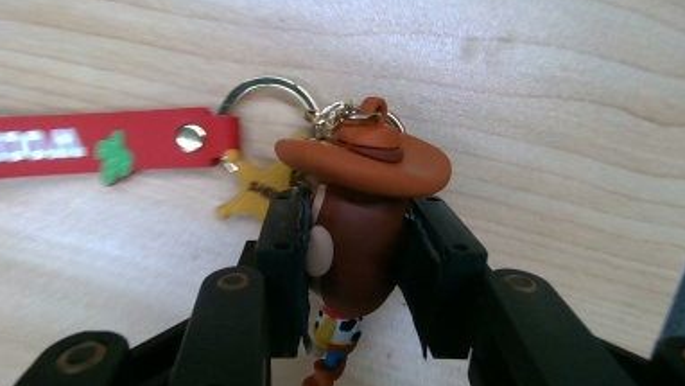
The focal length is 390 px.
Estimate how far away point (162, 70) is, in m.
0.10
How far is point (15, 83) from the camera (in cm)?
10.3
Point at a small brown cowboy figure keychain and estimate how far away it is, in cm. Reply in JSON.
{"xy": [377, 167], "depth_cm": 7.9}
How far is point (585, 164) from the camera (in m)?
0.12
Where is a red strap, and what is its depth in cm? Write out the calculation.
Position in the image: (4, 148)
Opposite edges: (88, 113), (92, 170)
Span in the image = sqrt((92 - 88)^2 + (170 - 113)^2) = 57 px
Physical span: about 1.5 cm
Distance from the camera = focal length * physical span / span in the image = 390 * 1.5 / 57 = 10.3 cm
